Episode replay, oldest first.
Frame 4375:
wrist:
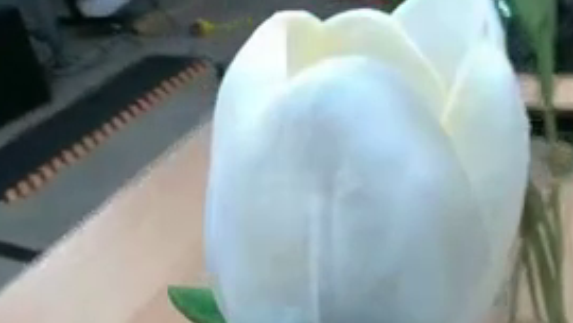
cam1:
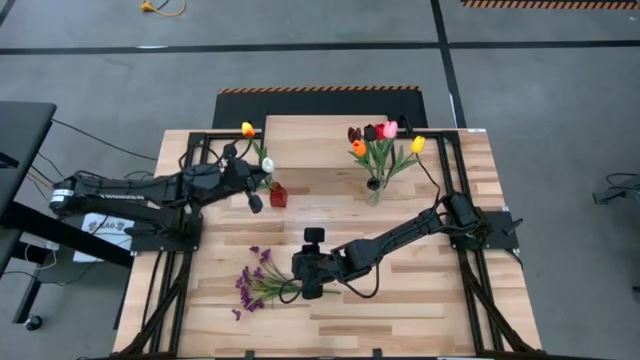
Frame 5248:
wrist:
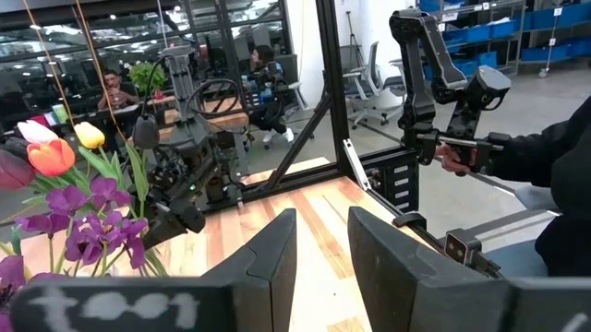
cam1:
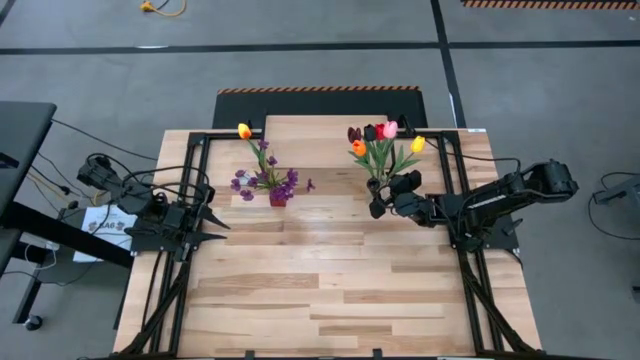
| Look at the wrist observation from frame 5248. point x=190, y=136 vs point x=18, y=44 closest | point x=190, y=136 |
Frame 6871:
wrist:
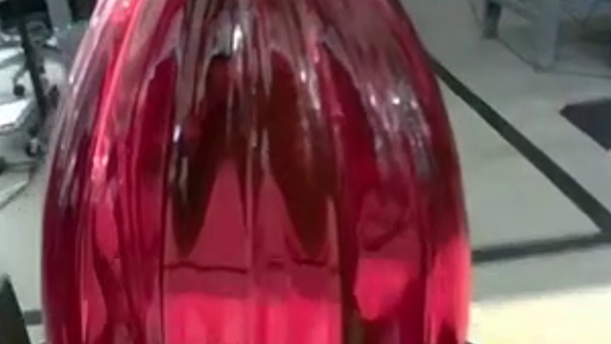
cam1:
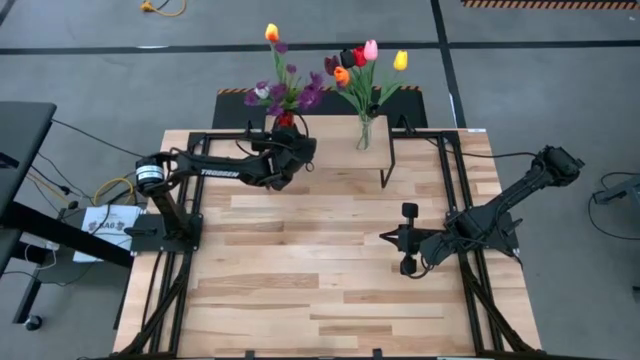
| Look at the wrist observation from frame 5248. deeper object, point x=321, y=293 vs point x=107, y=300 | point x=321, y=293 |
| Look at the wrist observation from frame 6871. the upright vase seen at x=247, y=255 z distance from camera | 8 centimetres |
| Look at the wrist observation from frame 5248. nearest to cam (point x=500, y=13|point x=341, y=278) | point x=341, y=278 |
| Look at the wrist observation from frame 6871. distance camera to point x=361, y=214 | 8 centimetres |
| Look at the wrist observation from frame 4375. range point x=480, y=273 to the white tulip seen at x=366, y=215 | 2 centimetres |
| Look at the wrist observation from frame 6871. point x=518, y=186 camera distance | 230 centimetres |
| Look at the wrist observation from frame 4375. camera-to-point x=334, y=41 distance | 9 centimetres |
